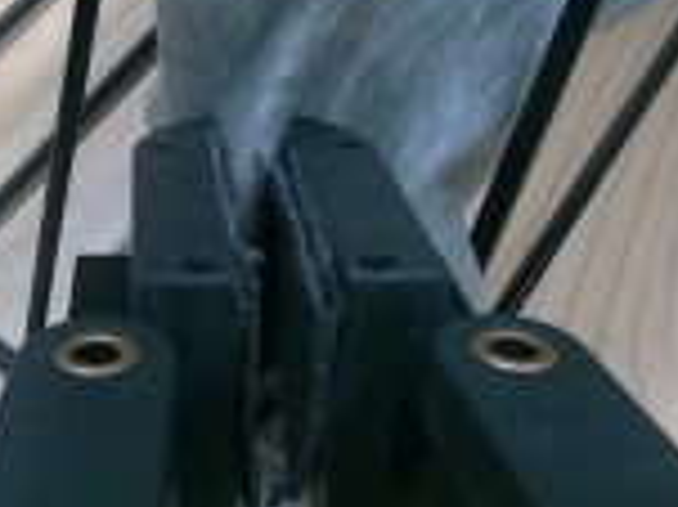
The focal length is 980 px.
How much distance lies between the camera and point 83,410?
0.223ft

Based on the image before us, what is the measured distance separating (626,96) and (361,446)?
145 mm

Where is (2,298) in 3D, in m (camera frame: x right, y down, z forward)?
(-0.065, 0.009, 0.181)

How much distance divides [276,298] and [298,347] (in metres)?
0.011

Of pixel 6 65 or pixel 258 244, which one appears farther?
pixel 6 65

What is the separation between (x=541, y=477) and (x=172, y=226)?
4.3cm

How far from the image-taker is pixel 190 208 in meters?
0.096

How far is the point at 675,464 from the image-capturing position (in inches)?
2.67

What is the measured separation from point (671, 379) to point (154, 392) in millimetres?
131

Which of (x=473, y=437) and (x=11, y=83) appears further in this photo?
(x=11, y=83)

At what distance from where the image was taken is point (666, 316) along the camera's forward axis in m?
0.187

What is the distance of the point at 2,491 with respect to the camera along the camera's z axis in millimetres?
60

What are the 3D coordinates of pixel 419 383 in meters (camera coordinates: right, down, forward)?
(0.006, 0.011, 0.084)

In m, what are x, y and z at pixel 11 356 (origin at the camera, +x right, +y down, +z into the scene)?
(-0.060, 0.019, 0.173)

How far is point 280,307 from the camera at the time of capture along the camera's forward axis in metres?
0.103

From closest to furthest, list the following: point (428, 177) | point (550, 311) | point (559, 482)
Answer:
1. point (559, 482)
2. point (428, 177)
3. point (550, 311)

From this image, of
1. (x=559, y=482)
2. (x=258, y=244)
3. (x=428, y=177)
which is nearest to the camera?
(x=559, y=482)

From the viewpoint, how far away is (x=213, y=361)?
8.6 centimetres

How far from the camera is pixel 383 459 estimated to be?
91mm

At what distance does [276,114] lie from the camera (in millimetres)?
122

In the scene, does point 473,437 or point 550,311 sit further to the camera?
point 550,311
